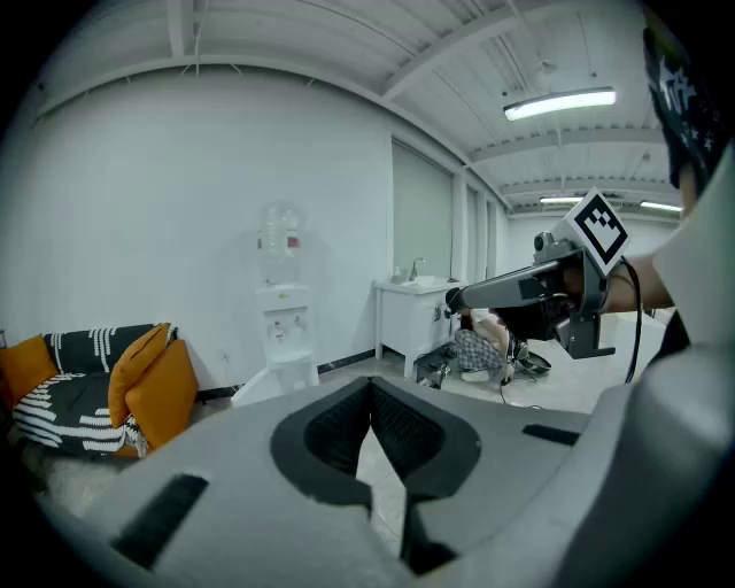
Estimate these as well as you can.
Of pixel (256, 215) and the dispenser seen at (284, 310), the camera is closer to the dispenser seen at (284, 310).
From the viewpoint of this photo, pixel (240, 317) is 104.7 centimetres away.
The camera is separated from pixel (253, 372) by 112.4 centimetres.
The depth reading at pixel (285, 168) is 106.8 centimetres.
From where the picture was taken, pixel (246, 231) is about 100.2 centimetres away.
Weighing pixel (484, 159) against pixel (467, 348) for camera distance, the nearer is pixel (467, 348).
